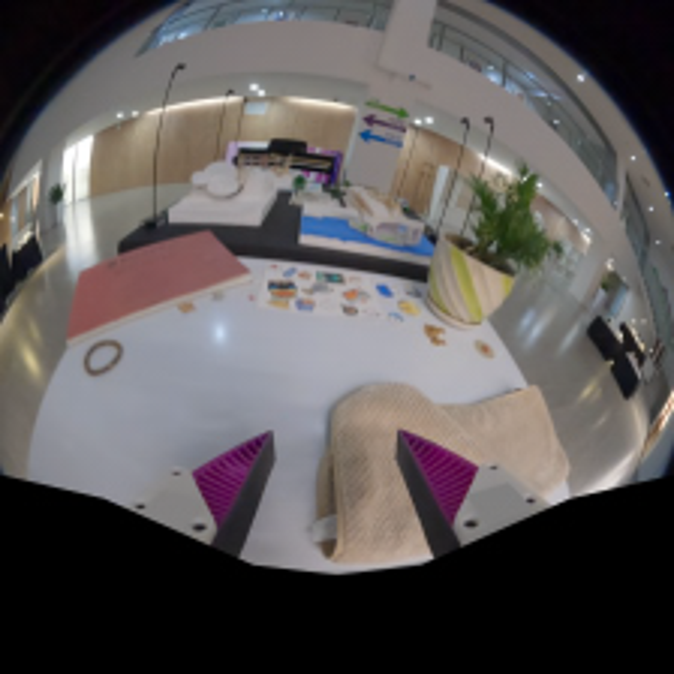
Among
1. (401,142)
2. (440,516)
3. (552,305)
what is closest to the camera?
(440,516)

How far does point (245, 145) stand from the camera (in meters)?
3.869

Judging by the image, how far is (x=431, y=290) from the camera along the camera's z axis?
19.42 inches

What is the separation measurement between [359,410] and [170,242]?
1.843 feet

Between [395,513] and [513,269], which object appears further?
[513,269]

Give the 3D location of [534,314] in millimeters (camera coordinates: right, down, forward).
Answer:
(2709, -296, 2866)

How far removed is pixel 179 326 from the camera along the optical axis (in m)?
0.335

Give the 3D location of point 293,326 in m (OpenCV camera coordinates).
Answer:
(-0.066, -0.014, 0.391)

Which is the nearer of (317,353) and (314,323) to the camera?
(317,353)

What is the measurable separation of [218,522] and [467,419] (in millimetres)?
308

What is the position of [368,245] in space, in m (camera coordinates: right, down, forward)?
(0.086, -0.251, 0.698)

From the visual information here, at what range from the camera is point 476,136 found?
3359 mm

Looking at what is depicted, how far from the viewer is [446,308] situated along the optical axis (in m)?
0.467

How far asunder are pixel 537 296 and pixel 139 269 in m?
4.958

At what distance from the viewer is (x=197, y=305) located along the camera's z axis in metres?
0.378

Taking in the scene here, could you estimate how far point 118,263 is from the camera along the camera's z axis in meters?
0.403

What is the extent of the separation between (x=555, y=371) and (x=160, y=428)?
9.881 ft

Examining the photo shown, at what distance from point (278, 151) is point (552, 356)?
4.251m

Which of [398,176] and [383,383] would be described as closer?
[383,383]

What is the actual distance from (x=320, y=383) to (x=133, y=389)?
0.785 ft

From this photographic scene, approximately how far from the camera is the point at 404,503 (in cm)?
20.1

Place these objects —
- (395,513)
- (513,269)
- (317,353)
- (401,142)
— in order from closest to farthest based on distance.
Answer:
(395,513) < (317,353) < (513,269) < (401,142)

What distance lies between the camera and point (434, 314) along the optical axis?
0.503 meters
